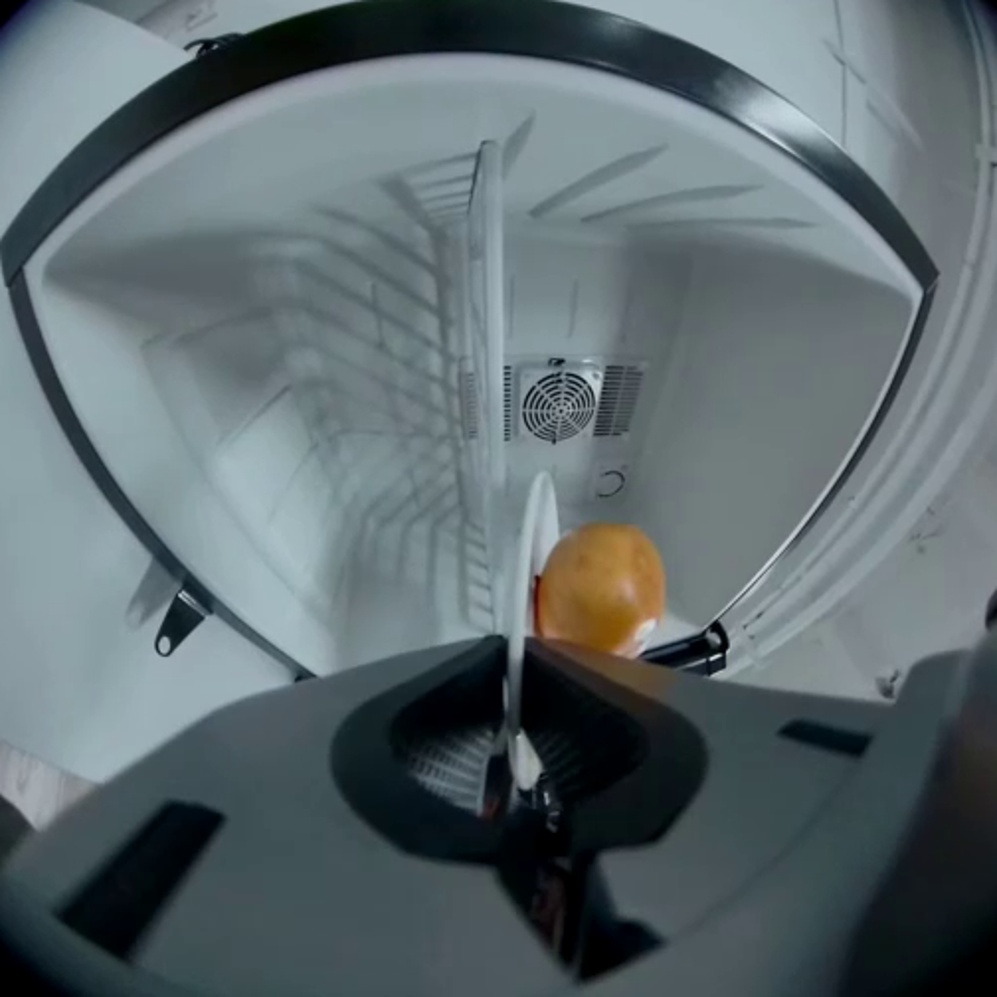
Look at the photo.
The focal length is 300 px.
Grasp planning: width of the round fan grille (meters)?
I'd put it at 0.080 m.
